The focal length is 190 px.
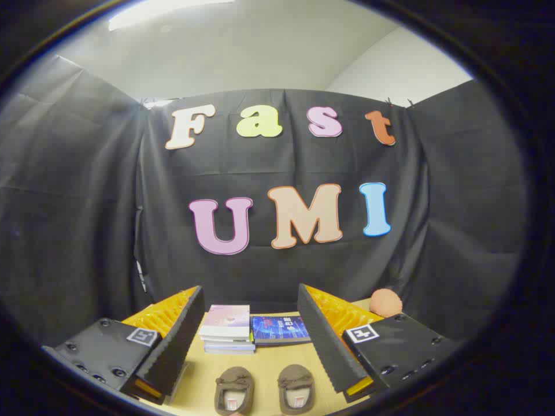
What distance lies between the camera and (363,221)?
0.951 meters

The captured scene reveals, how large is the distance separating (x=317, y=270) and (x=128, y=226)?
3.324 ft

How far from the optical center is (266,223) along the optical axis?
88.8 centimetres

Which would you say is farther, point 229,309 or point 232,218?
point 232,218

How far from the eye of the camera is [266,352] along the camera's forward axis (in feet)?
1.396

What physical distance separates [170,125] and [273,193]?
2.475 feet

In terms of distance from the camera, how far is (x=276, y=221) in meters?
0.893

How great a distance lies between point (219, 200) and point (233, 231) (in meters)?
0.183

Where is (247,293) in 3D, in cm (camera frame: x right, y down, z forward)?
(-14.0, 49.4, 85.4)

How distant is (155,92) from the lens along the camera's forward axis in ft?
2.850

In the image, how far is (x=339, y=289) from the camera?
908 mm

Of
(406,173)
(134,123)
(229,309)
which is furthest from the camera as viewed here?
(406,173)

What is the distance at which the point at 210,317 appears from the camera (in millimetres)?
529

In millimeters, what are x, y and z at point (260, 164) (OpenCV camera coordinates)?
(-80, -242, 905)

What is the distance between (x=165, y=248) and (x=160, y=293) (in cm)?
31.7

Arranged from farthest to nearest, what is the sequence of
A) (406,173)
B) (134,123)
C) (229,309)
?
(406,173), (134,123), (229,309)

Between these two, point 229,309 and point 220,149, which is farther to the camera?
point 220,149

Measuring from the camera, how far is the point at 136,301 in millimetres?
697

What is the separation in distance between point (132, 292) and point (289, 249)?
2.950 ft

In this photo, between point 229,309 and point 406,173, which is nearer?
point 229,309

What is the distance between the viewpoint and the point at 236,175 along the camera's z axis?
88.9cm

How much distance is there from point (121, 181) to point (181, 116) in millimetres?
546

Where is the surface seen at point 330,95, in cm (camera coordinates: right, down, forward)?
(36.6, -82.8, 98.6)
